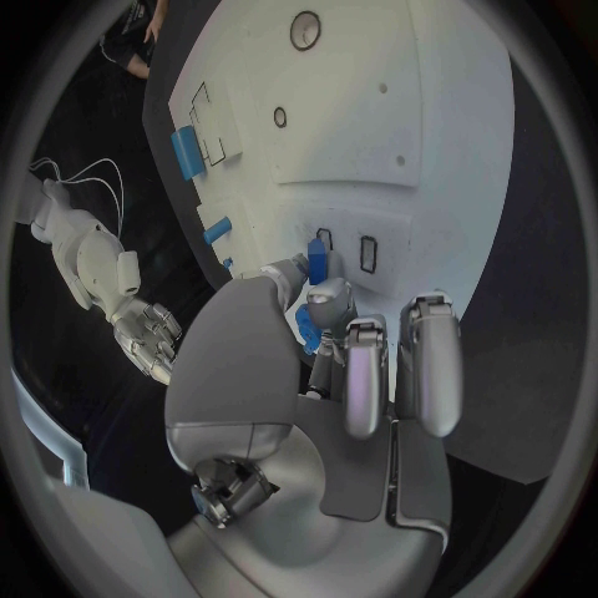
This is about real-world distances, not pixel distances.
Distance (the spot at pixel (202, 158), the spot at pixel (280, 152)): 17 centimeters
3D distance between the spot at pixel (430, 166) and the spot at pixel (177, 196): 59 centimeters
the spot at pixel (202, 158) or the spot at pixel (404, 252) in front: the spot at pixel (404, 252)
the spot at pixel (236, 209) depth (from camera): 20 centimeters
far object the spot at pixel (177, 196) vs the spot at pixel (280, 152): the spot at pixel (177, 196)
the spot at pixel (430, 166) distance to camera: 6 centimeters
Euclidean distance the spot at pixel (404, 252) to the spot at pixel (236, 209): 20 centimeters
